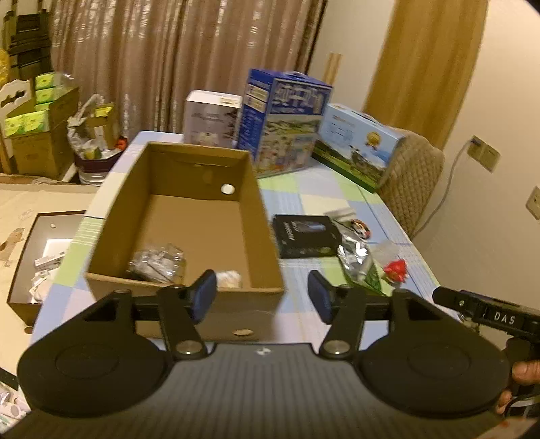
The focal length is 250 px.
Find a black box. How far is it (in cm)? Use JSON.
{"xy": [300, 235], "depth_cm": 46.9}
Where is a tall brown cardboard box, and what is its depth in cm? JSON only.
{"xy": [171, 199], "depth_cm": 53.2}
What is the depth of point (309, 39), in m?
1.286
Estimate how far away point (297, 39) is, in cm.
126.0
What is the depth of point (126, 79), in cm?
130.8
